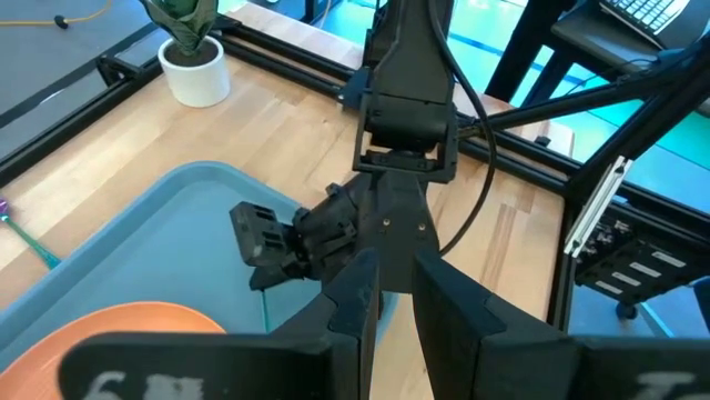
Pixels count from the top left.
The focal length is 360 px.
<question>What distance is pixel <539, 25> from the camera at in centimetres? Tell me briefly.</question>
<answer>83.1 cm.</answer>
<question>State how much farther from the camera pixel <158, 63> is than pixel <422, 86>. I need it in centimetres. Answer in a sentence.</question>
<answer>Pixel <158, 63> sits 33.9 cm further back.</answer>
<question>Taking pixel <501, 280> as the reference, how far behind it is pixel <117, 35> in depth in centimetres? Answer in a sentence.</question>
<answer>That's about 158.0 cm.</answer>
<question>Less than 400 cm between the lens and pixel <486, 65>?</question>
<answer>Yes.</answer>
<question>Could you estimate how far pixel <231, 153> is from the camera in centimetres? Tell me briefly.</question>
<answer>About 55.7 cm from the camera.</answer>
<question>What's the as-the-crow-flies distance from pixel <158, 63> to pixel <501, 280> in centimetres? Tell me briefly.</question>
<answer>~65.8 cm</answer>
